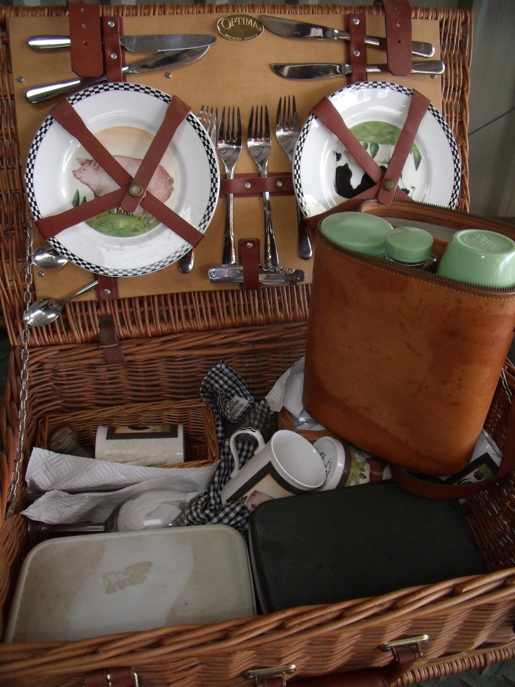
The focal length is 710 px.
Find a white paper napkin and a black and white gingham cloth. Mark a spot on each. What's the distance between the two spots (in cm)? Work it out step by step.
White paper napkin: pixel (99, 478), depth ~ 74.2 cm
Black and white gingham cloth: pixel (228, 422), depth ~ 82.9 cm
Offset in the image plane ~ 14.0 cm
Depth offset = 82.9 - 74.2 = 8.7 cm
Total distance = sqrt(offset in the image plane**2 + depth offset**2) = sqrt(14.0**2 + 8.7**2) = 16.5 cm
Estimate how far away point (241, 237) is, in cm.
81.7
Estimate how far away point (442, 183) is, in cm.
82.7
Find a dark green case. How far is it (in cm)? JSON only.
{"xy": [356, 545], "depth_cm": 64.4}
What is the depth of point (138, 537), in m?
0.657
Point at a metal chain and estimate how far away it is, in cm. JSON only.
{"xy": [24, 379], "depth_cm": 74.8}
